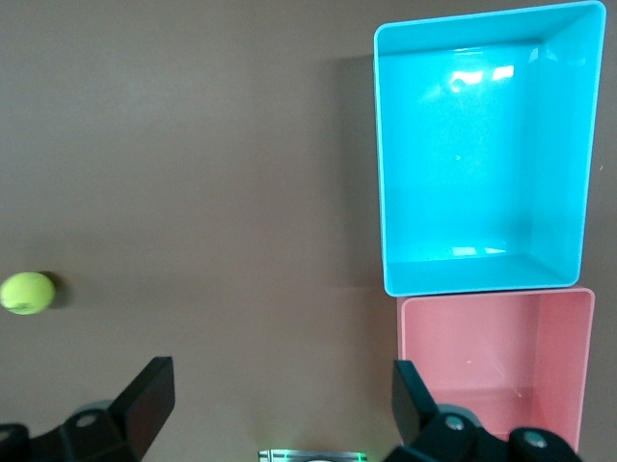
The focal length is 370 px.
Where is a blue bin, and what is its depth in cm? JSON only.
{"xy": [487, 95], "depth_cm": 50.2}
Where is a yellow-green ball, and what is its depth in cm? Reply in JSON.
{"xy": [26, 293], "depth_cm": 56.2}
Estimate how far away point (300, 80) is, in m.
0.51
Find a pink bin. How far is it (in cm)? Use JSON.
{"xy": [502, 355], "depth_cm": 59.0}
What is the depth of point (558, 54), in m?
0.45
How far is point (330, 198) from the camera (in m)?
0.55
